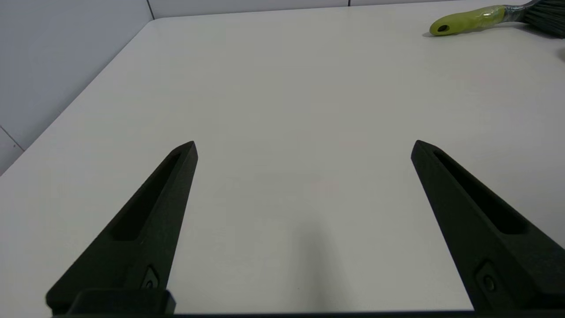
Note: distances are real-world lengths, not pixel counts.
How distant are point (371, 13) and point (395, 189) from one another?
45.9cm

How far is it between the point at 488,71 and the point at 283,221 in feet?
1.126

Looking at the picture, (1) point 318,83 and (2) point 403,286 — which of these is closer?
(2) point 403,286

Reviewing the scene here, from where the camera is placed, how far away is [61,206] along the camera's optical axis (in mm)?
239

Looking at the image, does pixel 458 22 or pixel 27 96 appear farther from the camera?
pixel 458 22

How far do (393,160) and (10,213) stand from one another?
33.0 centimetres

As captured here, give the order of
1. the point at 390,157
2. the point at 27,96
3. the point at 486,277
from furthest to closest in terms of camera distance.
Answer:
the point at 27,96, the point at 390,157, the point at 486,277

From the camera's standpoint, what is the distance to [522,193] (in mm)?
221

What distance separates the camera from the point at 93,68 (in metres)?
0.412

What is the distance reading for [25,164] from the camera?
28.1 cm

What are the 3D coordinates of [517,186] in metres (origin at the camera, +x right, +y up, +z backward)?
(0.185, -0.019, -0.226)

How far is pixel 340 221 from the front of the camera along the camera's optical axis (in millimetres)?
213

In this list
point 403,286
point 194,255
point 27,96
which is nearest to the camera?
point 403,286

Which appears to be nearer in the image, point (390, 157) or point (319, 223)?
point (319, 223)

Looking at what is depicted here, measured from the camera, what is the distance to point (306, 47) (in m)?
0.454

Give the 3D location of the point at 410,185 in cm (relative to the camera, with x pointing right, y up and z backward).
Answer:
(10.2, -1.9, -23.3)

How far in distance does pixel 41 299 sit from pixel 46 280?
0.043ft

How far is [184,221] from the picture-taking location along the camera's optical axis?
220 mm

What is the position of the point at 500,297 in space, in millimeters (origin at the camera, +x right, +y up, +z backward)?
(54, -34, -72)

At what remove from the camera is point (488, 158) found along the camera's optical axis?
0.251 meters

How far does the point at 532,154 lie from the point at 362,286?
0.204 m

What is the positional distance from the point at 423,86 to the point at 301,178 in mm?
212

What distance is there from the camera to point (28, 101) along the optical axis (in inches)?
12.16
